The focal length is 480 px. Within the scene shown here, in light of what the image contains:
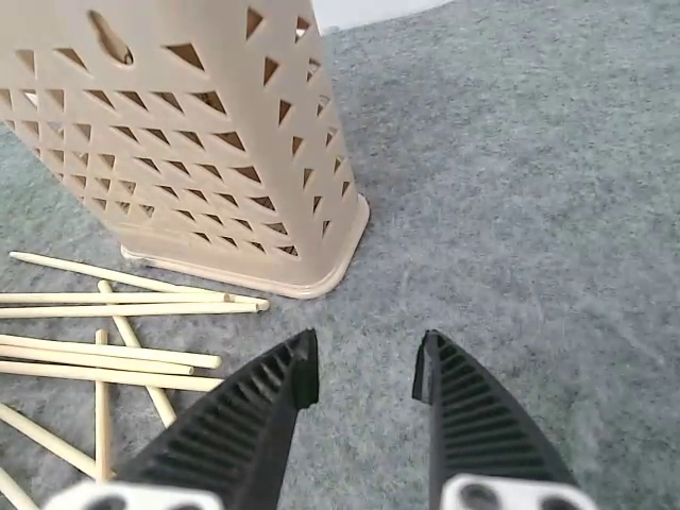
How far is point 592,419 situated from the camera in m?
0.172

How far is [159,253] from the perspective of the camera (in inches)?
10.18

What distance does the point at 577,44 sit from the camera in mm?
307

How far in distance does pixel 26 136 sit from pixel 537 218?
0.767 ft

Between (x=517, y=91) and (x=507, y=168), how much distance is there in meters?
0.068

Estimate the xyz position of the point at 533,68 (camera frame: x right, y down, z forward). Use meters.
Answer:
(0.115, -0.118, 0.303)

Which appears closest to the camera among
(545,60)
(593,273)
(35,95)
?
(35,95)

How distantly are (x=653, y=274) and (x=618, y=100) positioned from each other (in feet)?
0.384

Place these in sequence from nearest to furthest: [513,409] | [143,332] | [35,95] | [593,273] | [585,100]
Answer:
[513,409] < [35,95] < [593,273] < [143,332] < [585,100]

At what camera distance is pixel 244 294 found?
0.790 ft

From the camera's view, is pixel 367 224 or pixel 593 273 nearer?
pixel 593 273

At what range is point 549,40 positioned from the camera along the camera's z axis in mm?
317

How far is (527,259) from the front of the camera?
8.58 inches

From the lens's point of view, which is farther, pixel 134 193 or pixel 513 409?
pixel 134 193

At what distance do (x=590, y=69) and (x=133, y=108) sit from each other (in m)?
0.258

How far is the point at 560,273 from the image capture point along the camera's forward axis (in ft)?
0.689

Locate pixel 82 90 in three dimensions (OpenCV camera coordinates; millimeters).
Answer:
(-94, -58, 168)

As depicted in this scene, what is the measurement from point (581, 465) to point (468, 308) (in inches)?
2.83

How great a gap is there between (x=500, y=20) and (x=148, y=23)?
0.288 m

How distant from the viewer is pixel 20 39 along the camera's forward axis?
159 millimetres

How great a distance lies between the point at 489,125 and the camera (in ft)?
0.914

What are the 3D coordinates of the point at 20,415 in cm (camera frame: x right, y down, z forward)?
(-15.3, 7.4, 22.2)

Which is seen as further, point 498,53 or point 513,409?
point 498,53
